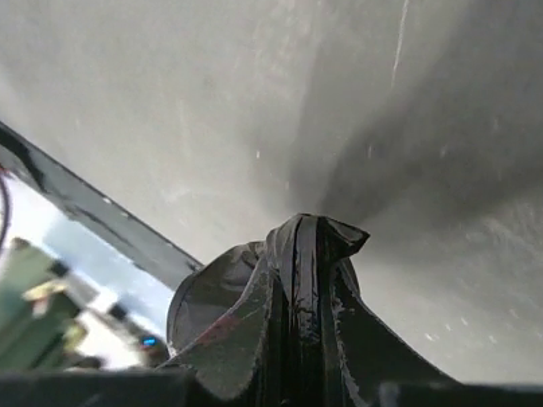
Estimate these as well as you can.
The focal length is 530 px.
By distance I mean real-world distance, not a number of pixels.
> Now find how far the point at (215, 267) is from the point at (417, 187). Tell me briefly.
Roughly 7.2 cm.
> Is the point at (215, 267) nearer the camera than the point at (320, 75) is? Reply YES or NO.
NO
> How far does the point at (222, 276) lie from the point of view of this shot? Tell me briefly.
The camera is 17.3 cm from the point at (222, 276).
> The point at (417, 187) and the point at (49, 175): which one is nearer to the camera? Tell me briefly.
Looks like the point at (417, 187).
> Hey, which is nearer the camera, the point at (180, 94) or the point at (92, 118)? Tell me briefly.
The point at (180, 94).
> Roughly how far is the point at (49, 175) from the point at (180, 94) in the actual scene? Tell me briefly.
Around 27.5 cm, point to point.
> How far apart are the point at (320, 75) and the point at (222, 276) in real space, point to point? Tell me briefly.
Straight line: 7.4 cm.
